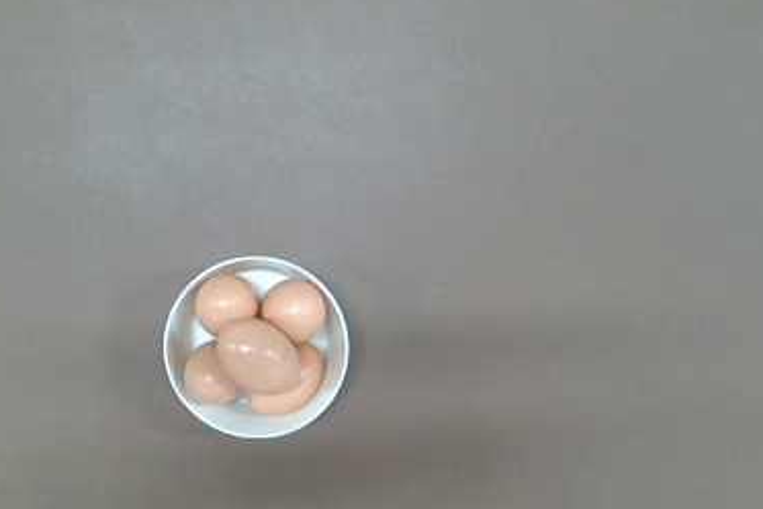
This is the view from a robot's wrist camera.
Prompt: I'd like to know the width of the egg at pixel (256,354).
A) 7.9 cm B) 21.5 cm C) 4.8 cm D) 13.0 cm
Response: C

Prompt: Quick one: depth of the egg at pixel (256,354)?
A) 28.7 cm B) 17.1 cm C) 48.1 cm D) 80.6 cm
Response: C

